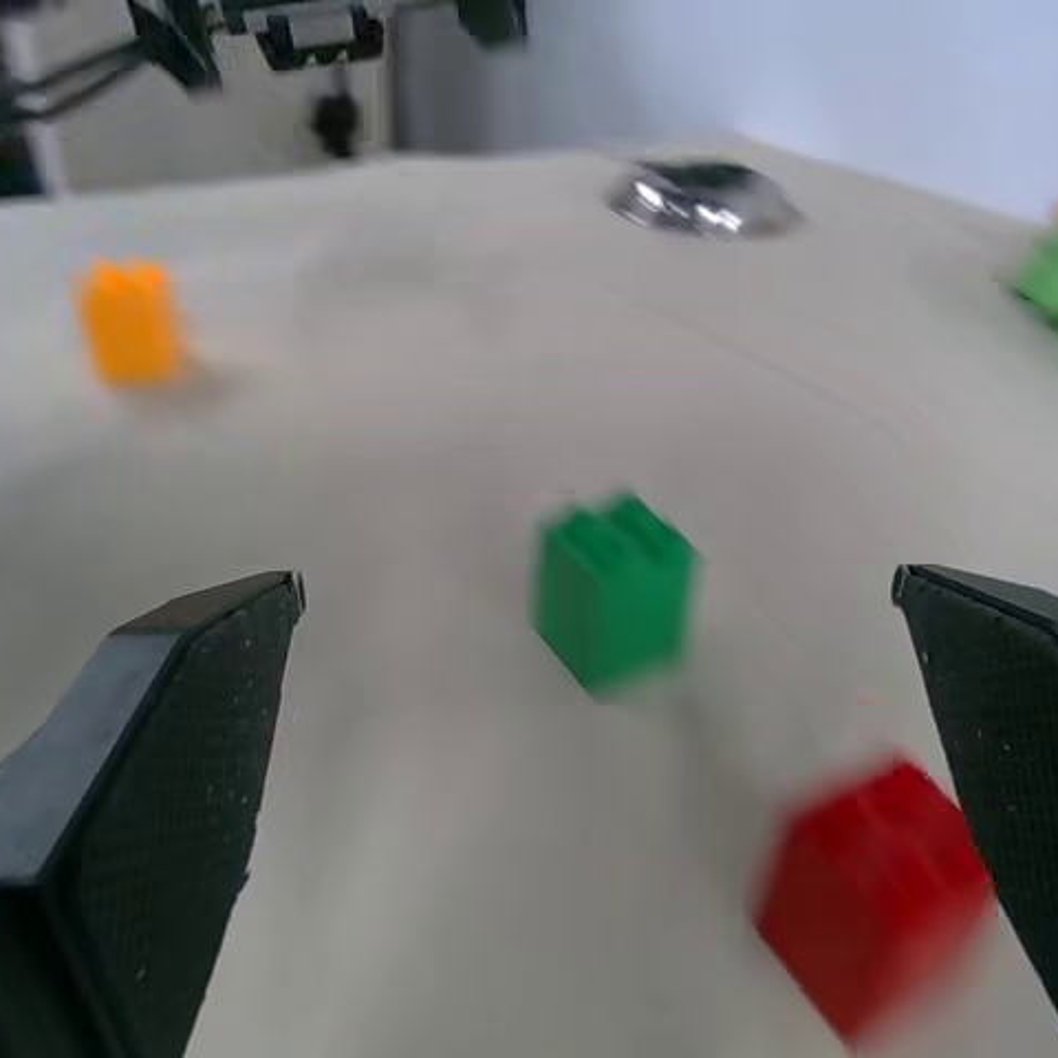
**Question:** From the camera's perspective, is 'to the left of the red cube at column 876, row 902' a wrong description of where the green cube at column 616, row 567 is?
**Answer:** no

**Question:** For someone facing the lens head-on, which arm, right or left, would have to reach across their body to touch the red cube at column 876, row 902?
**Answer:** right

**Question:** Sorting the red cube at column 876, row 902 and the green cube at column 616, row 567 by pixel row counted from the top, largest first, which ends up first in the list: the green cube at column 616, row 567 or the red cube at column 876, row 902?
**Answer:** the red cube

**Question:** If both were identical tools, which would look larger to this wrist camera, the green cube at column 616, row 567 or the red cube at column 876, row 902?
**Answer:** the red cube

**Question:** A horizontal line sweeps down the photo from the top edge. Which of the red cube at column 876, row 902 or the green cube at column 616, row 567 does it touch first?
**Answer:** the green cube

